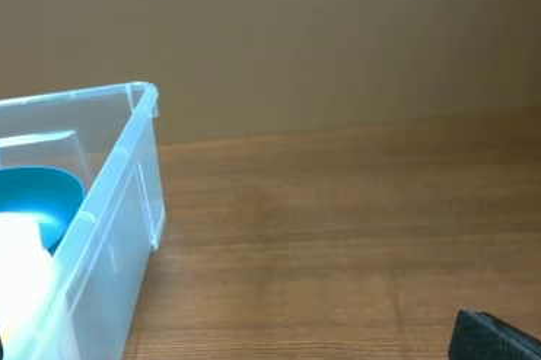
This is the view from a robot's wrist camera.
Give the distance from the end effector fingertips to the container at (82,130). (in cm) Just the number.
41
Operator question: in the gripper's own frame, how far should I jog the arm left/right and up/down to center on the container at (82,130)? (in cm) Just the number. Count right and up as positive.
-16, -10
